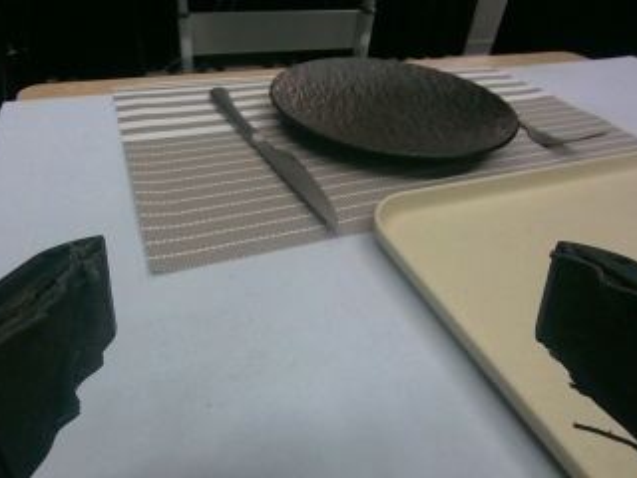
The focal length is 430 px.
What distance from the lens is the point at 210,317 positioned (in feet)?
0.66

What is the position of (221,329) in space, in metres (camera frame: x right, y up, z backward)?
(-0.045, -0.042, -0.196)

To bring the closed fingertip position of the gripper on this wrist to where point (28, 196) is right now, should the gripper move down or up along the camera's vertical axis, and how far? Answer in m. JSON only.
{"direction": "up", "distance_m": 0.034}

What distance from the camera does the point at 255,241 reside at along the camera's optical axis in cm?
24.5

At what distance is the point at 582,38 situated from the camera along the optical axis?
1329 mm

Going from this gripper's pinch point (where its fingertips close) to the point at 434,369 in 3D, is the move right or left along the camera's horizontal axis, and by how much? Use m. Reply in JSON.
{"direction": "right", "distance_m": 0.050}

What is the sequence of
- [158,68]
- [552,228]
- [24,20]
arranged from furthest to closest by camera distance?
[158,68] → [24,20] → [552,228]

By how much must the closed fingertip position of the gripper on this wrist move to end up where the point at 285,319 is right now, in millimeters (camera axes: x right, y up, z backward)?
(-17, -31, -91)

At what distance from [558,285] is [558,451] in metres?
0.11

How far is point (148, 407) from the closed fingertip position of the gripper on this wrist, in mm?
101

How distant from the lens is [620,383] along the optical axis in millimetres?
74

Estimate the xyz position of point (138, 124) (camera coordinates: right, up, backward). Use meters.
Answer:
(-0.147, 0.094, -0.342)

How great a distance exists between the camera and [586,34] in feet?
4.31

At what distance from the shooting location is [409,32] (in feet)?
8.02

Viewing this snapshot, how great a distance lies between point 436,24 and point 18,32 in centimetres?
207.6

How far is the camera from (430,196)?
284 mm

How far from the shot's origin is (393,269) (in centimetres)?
24.2

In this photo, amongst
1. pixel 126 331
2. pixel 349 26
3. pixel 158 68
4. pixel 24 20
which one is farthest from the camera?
pixel 349 26

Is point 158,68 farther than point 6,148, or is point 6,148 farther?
point 158,68

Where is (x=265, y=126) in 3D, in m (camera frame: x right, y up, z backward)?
(-0.045, 0.094, -0.361)

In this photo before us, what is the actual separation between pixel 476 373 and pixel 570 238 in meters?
0.13

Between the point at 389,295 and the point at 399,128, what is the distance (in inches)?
7.34

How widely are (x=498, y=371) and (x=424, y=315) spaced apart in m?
0.04

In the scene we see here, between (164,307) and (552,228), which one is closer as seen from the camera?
(164,307)

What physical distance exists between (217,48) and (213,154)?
150.4 cm

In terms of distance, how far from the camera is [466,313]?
217mm

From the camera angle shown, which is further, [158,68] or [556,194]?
[158,68]
